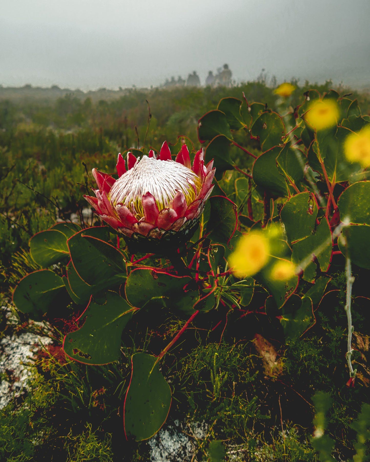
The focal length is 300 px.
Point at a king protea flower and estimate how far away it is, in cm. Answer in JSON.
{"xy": [153, 193], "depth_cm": 41.0}
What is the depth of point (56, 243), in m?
0.59
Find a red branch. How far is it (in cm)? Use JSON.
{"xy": [176, 336], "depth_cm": 48.1}
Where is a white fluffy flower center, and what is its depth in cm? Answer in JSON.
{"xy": [153, 183], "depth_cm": 41.4}
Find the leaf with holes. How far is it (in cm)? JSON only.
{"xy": [145, 399], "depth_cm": 42.1}
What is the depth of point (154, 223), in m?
0.39
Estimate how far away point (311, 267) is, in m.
0.45
